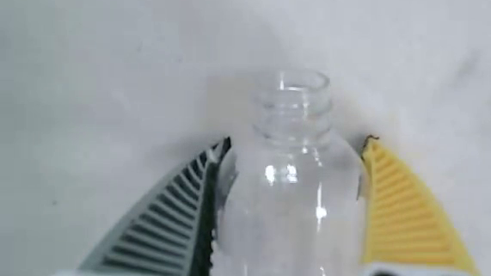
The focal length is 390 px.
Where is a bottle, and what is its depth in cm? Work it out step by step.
Pixel: (291, 223)
Opposite edges: (226, 179), (365, 190)
Size in pixels = sqrt((365 - 226)^2 + (190 - 179)^2) = 139 px
Physical size ≈ 4.9 cm
Depth = focal length * physical size / size in pixels = 390 * 4.9 / 139 = 13.7 cm
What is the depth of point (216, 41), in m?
0.127
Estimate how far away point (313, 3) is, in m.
0.122
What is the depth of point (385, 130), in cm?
13.8
